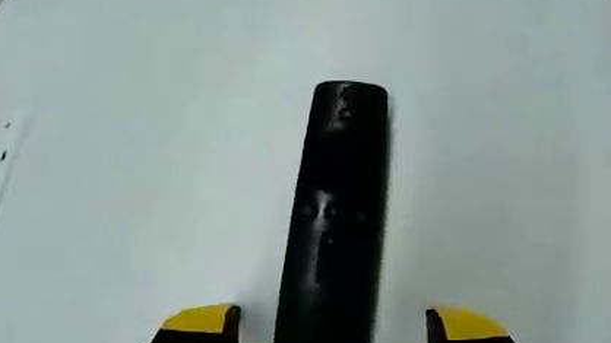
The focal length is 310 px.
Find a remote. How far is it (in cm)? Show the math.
Pixel: (332, 247)
Edge pixels: (288, 239), (382, 253)
Span in the image = sqrt((382 - 288)^2 + (253 - 239)^2) = 95 px
True span ≈ 4.1 cm
Distance = focal length * true span / span in the image = 310 * 4.1 / 95 = 13.4 cm
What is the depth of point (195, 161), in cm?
15.4
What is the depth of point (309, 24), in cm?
19.2
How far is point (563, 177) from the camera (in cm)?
14.8
